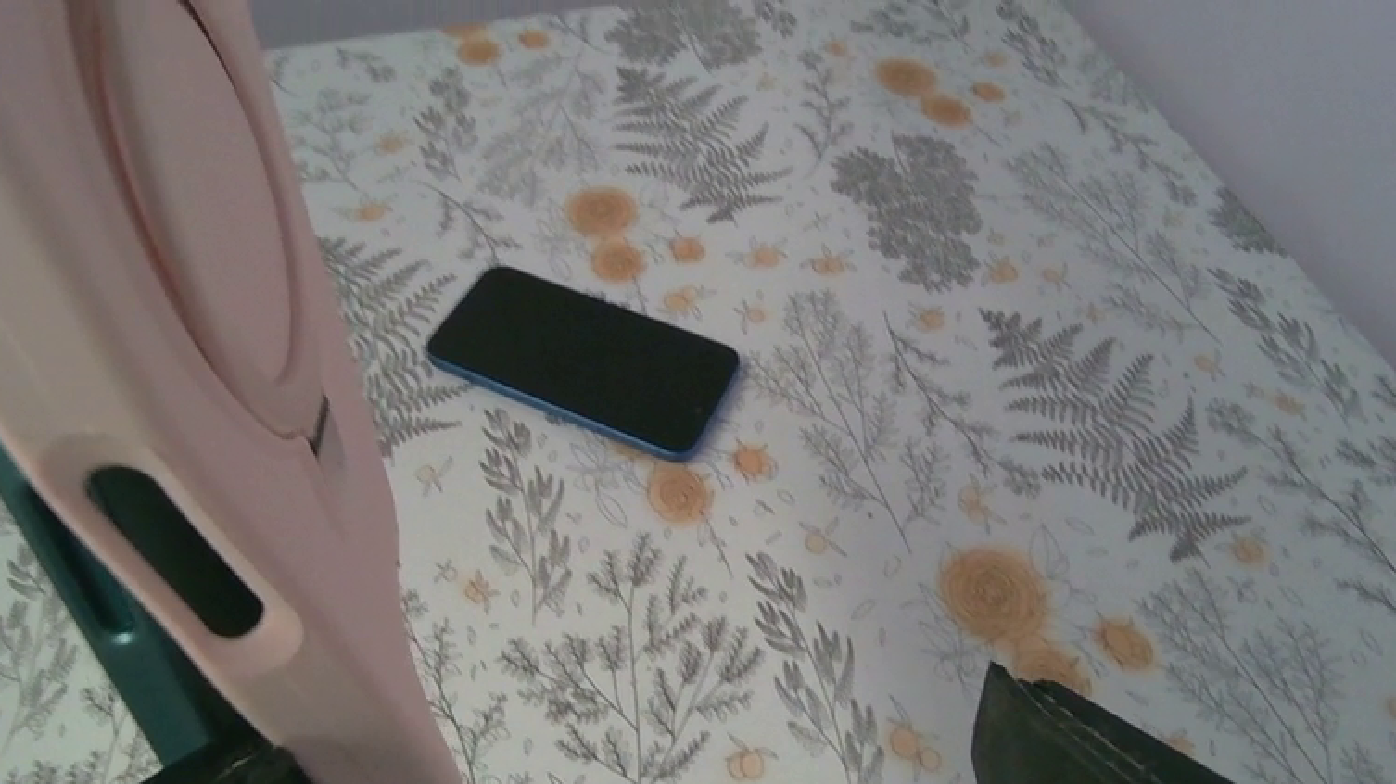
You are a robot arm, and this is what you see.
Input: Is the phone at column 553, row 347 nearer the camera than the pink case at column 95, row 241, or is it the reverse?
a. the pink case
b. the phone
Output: a
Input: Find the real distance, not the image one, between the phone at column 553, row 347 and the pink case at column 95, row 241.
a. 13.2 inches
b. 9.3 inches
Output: a
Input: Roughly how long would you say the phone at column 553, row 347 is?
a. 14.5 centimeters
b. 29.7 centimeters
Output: a
